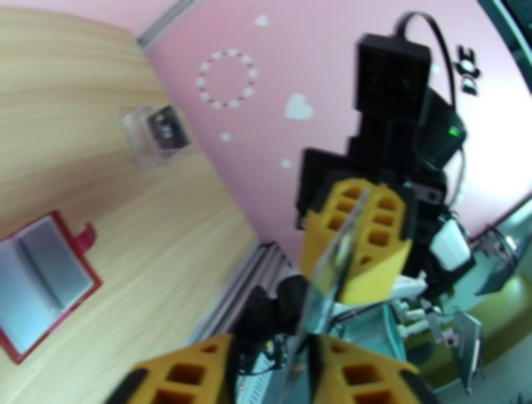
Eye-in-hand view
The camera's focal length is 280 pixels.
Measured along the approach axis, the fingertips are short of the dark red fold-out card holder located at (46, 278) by 9 centimeters.
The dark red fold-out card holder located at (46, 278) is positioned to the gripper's left.
